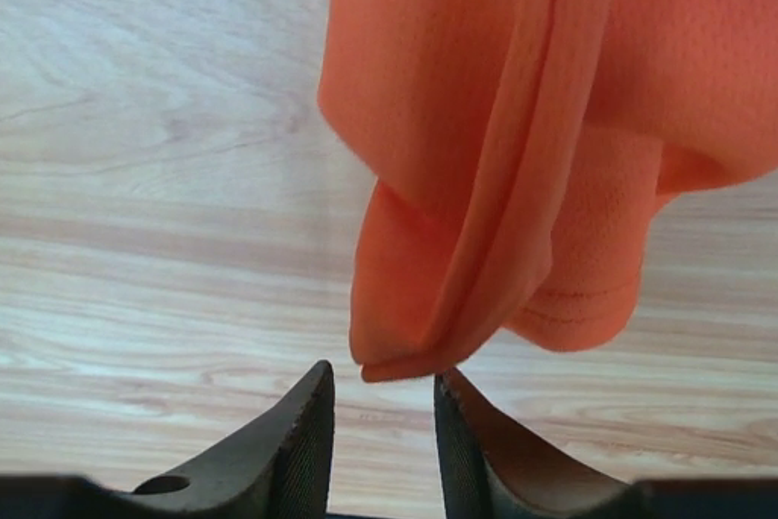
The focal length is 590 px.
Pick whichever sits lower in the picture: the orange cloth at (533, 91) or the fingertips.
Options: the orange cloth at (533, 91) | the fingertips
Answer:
the fingertips
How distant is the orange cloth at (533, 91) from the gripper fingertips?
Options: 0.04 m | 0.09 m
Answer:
0.09 m
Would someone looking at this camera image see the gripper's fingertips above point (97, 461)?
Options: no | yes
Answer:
yes
